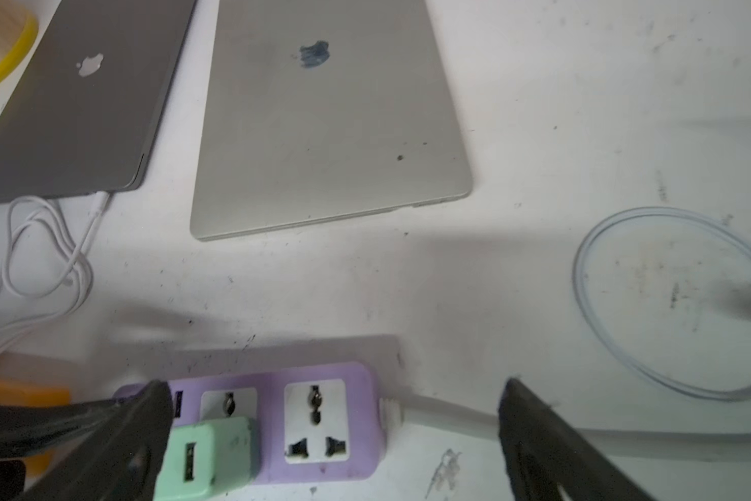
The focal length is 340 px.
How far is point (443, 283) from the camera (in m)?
0.22
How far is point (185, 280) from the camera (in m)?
0.26
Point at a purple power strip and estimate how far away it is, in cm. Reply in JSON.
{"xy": [276, 470], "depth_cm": 17.2}
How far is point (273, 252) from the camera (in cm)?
25.7
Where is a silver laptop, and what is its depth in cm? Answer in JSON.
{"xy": [331, 138], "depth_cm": 27.3}
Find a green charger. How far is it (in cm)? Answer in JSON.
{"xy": [212, 449], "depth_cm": 14.2}
